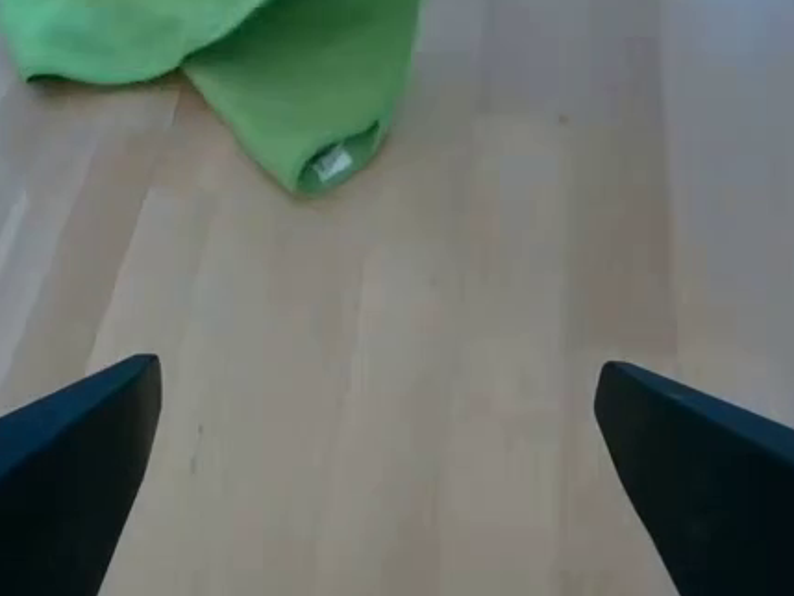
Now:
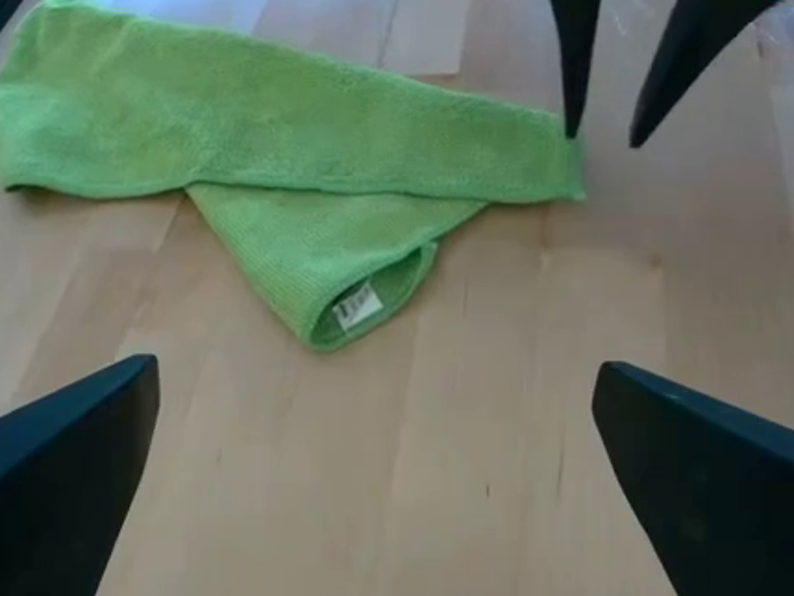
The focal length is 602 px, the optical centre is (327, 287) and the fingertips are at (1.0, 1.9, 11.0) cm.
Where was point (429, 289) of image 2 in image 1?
[388, 143]
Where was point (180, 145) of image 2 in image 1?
[177, 33]
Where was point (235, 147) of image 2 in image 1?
[226, 31]
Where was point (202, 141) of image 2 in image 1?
[196, 28]
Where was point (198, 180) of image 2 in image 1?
[197, 64]
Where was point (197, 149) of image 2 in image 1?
[192, 35]
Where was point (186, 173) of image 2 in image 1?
[184, 56]
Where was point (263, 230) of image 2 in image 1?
[254, 106]
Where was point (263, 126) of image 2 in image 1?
[249, 16]
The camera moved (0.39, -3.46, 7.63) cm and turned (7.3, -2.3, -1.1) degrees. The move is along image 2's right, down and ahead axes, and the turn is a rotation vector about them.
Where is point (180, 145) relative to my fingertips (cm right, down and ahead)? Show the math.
Same point in image 1: (177, 33)
Lens distortion: small
With the camera's turn undone = (177, 33) rotated by (-7.3, 2.3, 1.1) degrees = (212, 119)
Shift in x = 212 - 180 = 32 px
Pixels from centre = 212 - 327 = -115 px
Depth = (focal length · move right - pixels from centre · move ahead) / shift = (602 · 0.39 - (-115) · 7.63) / 32 = (234.78 - (-877.45)) / 32 = 1112.23 / 32 = 34.8 cm
Right of the camera = (x - centre x) · depth / focal length = (180 - 327) · 34.8 / 602 = -8.5 cm
Down from the camera = (y - centre y) · depth / focal length = (145 - 287) · 34.8 / 602 = -8.2 cm
From the fingertips = (right, down, depth) - fingertips = (-8.5, -8.2, 34.8) - (1.0, 1.9, 11.0) = (-9.5, -10.1, 23.8) cm
Would closing now pinch that exact spot? no
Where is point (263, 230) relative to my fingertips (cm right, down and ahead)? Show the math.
Same point in image 1: (254, 106)
Lens distortion: small
With the camera's turn undone = (254, 106) rotated by (-7.3, 2.3, 1.1) degrees = (283, 186)
Shift in y = 186 - 230 = -44 px
Pixels from centre = 186 - 287 = -101 px
Depth = (focal length · move down - pixels from centre · move ahead) / shift = (602 · (-3.46) - (-101) · 7.63) / (-44) = (-2082.92 - (-770.63)) / (-44) = -1312.29 / (-44) = 29.8 cm
Right of the camera = (x - centre x) · depth / focal length = (263 - 327) · 29.8 / 602 = -3.2 cm
Down from the camera = (y - centre y) · depth / focal length = (230 - 287) · 29.8 / 602 = -2.8 cm
From the fingertips = (right, down, depth) - fingertips = (-3.2, -2.8, 29.8) - (1.0, 1.9, 11.0) = (-4.2, -4.7, 18.8) cm
Would closing now pinch that exact spot? no
